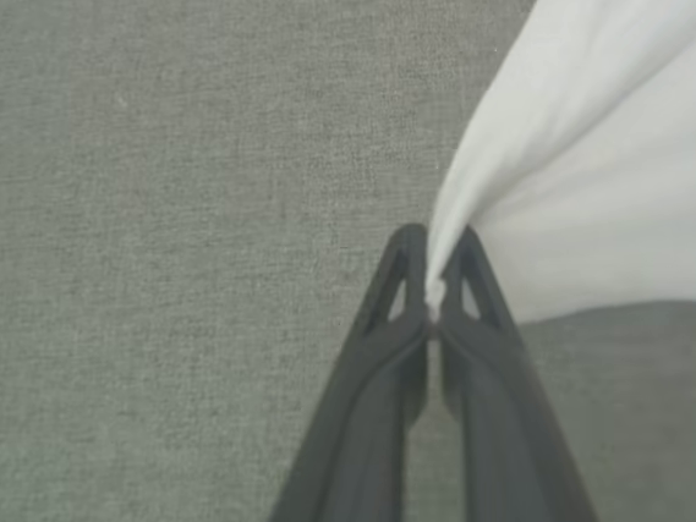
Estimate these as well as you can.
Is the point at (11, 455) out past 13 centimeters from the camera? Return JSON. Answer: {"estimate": true}
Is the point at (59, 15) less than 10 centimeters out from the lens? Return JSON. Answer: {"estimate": false}
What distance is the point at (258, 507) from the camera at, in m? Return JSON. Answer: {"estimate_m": 0.173}
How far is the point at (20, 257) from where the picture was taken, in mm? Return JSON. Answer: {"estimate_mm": 215}
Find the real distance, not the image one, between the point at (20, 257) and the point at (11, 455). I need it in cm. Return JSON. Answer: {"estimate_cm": 6.2}
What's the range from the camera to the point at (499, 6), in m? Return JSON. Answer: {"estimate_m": 0.197}
